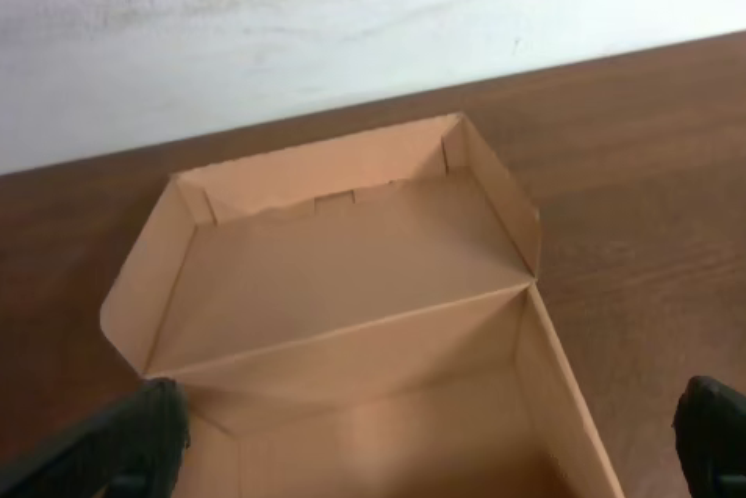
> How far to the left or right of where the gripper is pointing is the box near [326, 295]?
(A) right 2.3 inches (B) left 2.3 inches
(B) left 2.3 inches
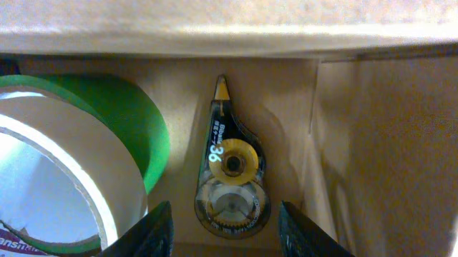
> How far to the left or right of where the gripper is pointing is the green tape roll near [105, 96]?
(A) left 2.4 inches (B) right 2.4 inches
(A) left 2.4 inches
